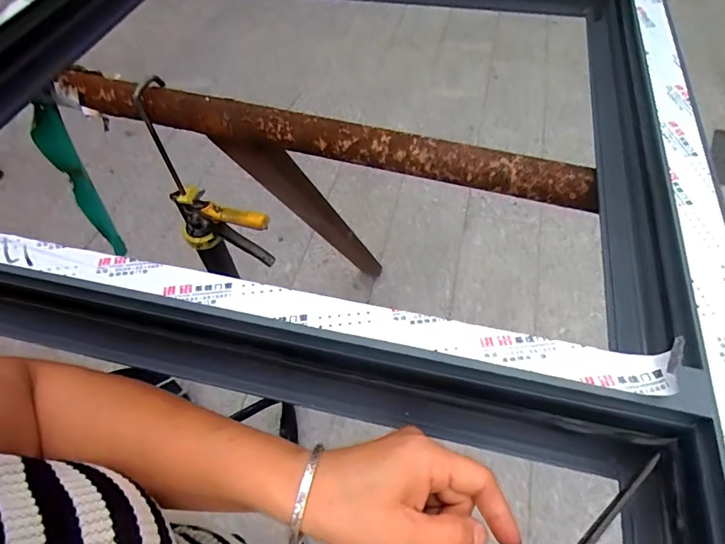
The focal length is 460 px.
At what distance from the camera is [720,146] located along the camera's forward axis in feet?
6.80

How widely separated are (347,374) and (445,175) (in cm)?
29.8

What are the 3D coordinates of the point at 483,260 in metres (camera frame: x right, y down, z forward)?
(0.464, -0.045, 1.763)

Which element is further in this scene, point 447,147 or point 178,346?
point 447,147

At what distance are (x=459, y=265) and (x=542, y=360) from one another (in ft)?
5.06

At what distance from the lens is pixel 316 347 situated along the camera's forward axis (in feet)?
1.00

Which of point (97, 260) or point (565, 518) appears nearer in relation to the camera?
point (97, 260)

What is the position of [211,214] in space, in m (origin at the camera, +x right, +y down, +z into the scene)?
(-0.235, -0.090, 0.717)

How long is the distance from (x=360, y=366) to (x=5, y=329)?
12.12 inches

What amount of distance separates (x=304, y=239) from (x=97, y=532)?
64.34 inches

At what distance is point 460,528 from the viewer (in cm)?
26.6

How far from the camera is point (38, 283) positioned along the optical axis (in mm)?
336

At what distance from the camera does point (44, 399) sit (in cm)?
30.7

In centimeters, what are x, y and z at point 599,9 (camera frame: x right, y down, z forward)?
(33.9, -37.6, 65.9)

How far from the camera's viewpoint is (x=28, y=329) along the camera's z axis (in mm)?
375

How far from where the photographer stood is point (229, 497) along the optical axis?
0.958 ft

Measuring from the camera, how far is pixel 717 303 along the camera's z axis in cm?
29.6

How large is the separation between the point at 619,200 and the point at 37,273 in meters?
0.50

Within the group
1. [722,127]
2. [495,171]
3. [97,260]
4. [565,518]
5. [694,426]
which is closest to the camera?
[694,426]

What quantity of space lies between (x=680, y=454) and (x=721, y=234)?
0.16 m

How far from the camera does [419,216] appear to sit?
5.883 ft

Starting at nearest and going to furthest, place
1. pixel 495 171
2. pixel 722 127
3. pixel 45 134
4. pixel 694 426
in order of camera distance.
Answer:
1. pixel 694 426
2. pixel 495 171
3. pixel 45 134
4. pixel 722 127
